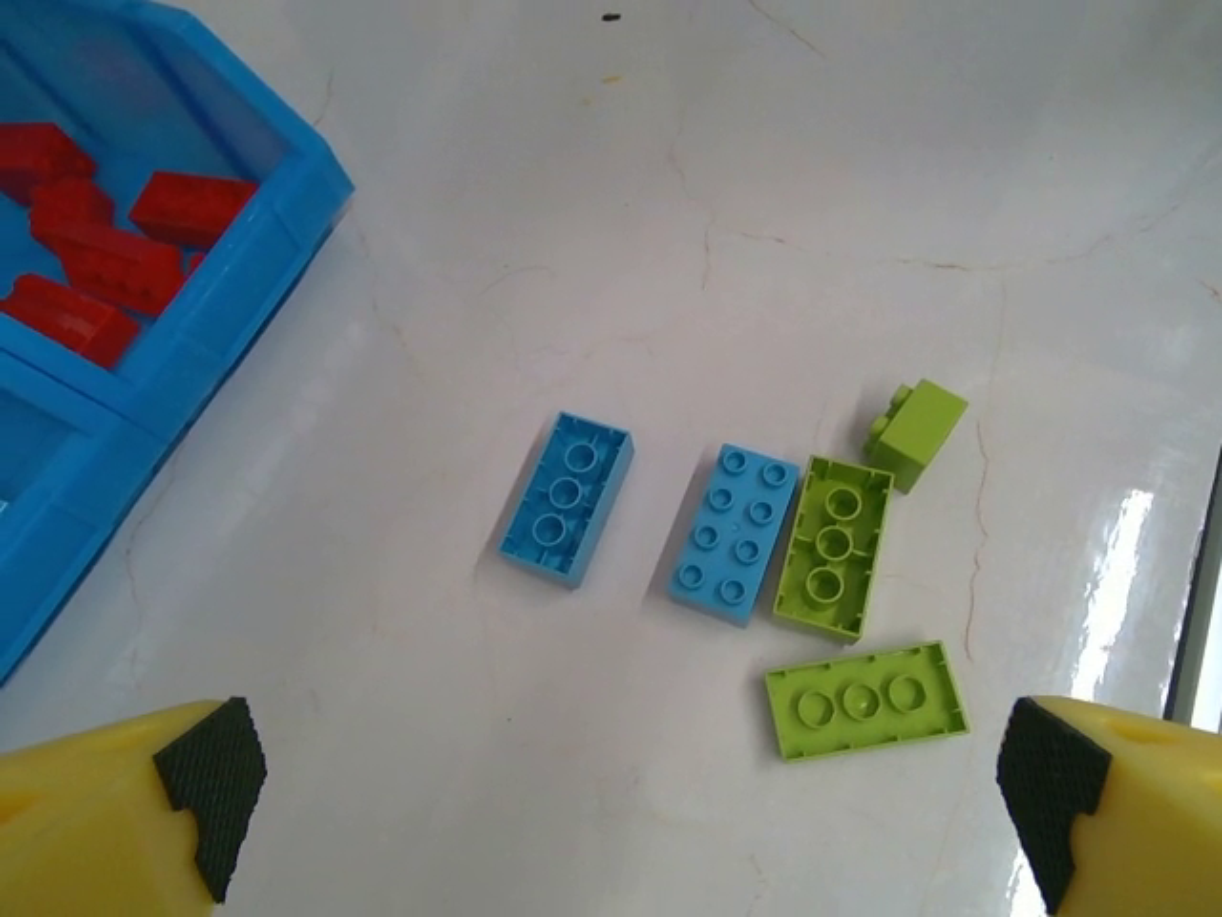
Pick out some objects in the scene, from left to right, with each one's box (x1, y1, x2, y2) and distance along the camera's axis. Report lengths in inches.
- red toy brick: [0, 275, 139, 369], 14.3 in
- blue plastic bin: [0, 0, 353, 678], 14.2 in
- light blue toy brick: [0, 353, 166, 680], 11.6 in
- red toy brick: [29, 178, 115, 246], 15.7 in
- red toy brick: [46, 224, 183, 317], 14.4 in
- red toy brick: [130, 172, 258, 250], 15.0 in
- light blue toy brick: [500, 413, 634, 588], 11.9 in
- light blue toy brick: [668, 445, 798, 627], 11.0 in
- green toy brick: [766, 642, 970, 760], 10.3 in
- green toy brick: [773, 457, 892, 642], 10.8 in
- green toy brick: [865, 380, 968, 493], 10.9 in

